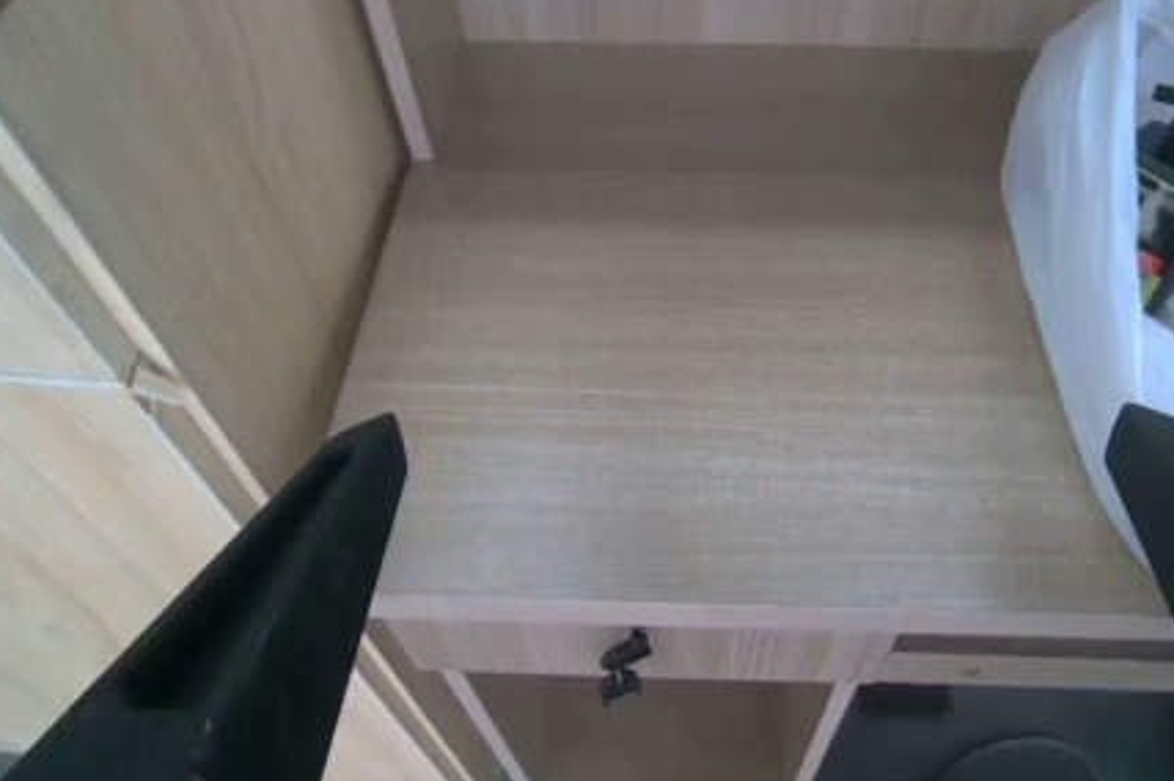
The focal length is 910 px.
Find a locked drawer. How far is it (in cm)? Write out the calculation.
Pixel: (488, 647)
Endpoints: (402, 644), (883, 659)
Size in pixels = √((883 − 402)² + (659 − 644)²) = 481 px
Actual size ≈ 28.0 cm
Distance = focal length × actual size ÷ size in pixels = 910 × 28.0 ÷ 481 = 53.0 cm
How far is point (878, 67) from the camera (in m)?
0.661
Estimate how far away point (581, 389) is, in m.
0.498
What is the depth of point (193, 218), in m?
0.392
